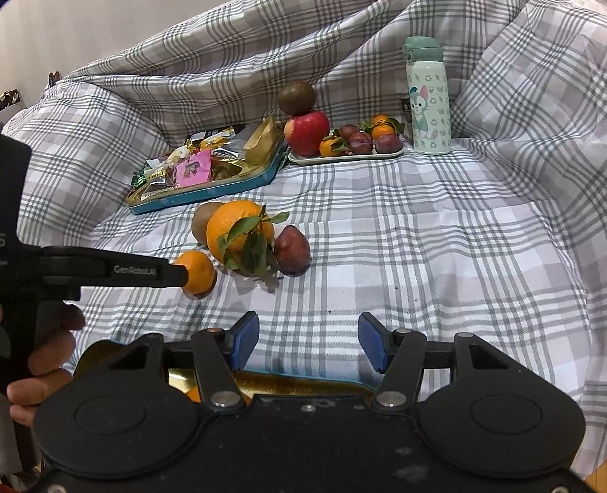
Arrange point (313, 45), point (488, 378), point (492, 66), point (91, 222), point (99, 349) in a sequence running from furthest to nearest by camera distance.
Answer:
point (91, 222) > point (313, 45) > point (492, 66) > point (99, 349) > point (488, 378)

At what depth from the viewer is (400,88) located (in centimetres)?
44.1

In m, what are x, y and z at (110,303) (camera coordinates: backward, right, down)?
(-0.297, -0.261, 0.071)

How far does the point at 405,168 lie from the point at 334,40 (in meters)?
0.25

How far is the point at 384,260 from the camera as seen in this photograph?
0.27 meters

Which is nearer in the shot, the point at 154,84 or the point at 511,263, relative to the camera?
the point at 511,263

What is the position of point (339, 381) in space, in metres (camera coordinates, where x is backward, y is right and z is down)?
(-0.186, 0.020, 0.094)

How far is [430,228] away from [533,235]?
121 mm

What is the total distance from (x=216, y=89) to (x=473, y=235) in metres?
0.48

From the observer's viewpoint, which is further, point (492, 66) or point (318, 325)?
point (492, 66)

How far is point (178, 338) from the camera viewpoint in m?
0.24

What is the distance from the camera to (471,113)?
14.31 inches

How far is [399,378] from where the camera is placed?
64 millimetres

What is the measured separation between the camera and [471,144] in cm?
38.0

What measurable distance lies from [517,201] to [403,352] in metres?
0.32

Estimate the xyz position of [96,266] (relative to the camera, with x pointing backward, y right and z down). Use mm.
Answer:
(-109, -104, 8)

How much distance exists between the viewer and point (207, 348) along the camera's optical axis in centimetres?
8.0

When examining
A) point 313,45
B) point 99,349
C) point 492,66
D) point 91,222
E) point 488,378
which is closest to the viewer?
point 488,378

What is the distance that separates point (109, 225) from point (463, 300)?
1.878ft

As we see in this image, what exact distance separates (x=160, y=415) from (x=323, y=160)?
1.372 feet

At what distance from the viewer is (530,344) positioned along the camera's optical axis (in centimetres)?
16.8

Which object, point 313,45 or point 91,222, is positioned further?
point 91,222

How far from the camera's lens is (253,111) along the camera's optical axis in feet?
1.75
